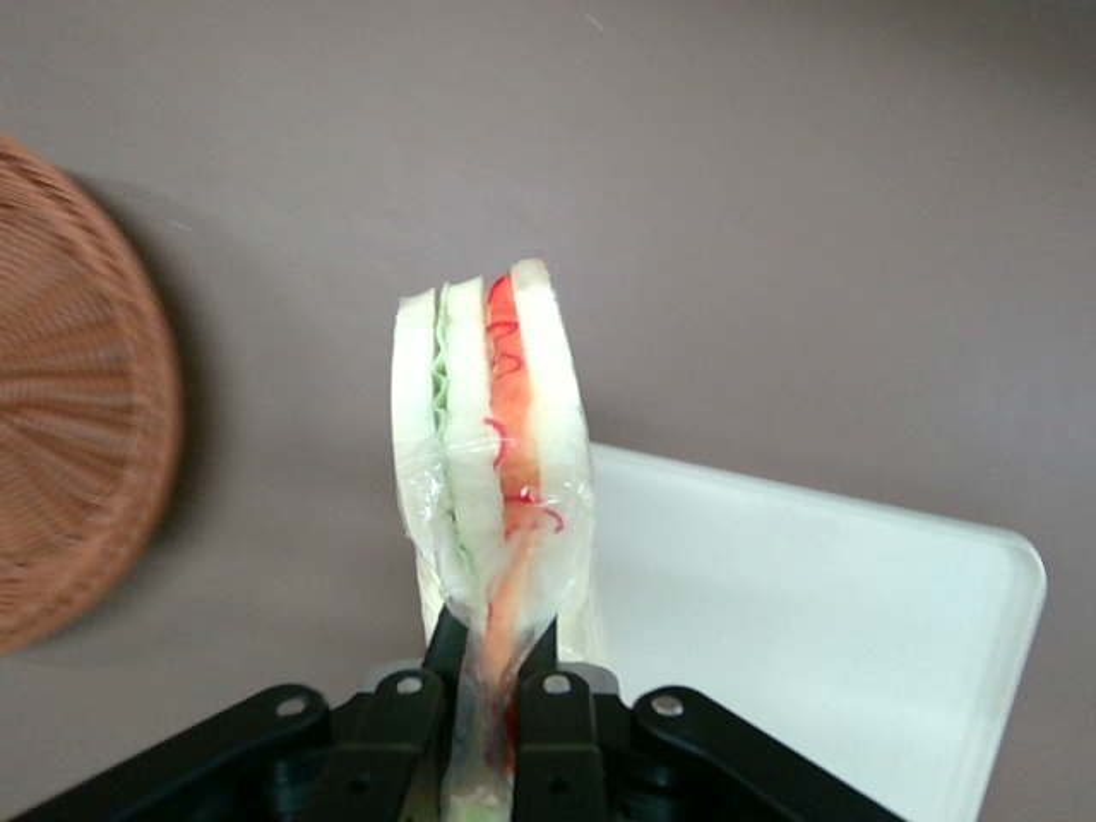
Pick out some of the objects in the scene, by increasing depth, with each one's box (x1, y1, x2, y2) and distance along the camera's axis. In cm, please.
1. brown wicker basket: [0, 134, 182, 651], 38.4 cm
2. white tray: [594, 445, 1045, 822], 44.0 cm

